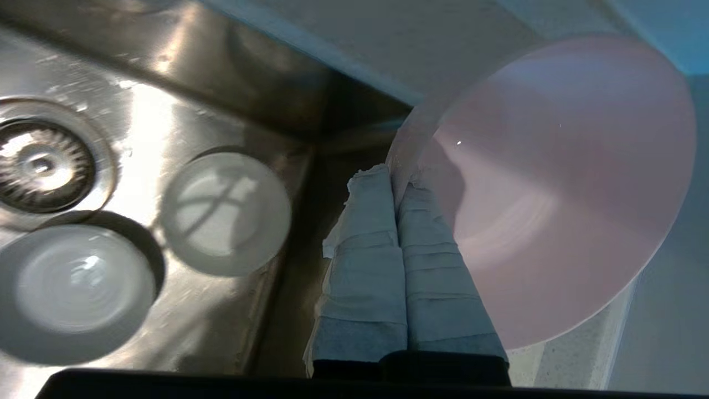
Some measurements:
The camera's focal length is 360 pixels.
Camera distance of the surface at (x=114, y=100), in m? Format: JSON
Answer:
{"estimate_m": 0.345}
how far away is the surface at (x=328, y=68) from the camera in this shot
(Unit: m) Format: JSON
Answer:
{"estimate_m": 0.235}
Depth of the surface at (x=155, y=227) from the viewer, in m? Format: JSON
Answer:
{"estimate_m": 0.365}
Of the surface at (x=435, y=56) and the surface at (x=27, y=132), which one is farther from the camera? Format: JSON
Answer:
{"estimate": "surface at (x=27, y=132)"}
